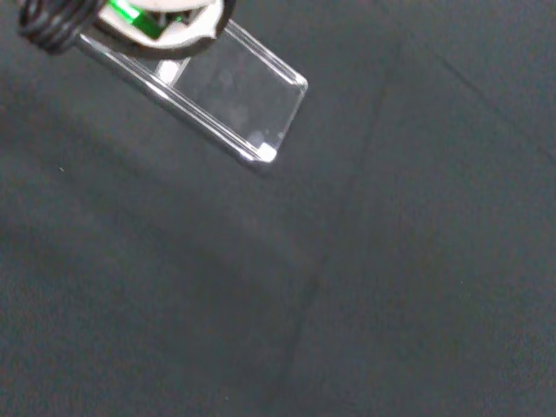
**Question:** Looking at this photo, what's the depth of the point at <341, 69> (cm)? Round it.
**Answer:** 49 centimeters

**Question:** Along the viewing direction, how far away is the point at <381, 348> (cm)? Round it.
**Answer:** 40 centimeters

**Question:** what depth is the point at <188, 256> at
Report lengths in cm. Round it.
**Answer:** 35 centimeters

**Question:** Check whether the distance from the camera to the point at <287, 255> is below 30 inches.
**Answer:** Yes

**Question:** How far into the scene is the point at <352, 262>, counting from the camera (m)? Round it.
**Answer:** 0.42 meters

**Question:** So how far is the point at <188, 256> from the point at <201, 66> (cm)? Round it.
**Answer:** 15 centimeters

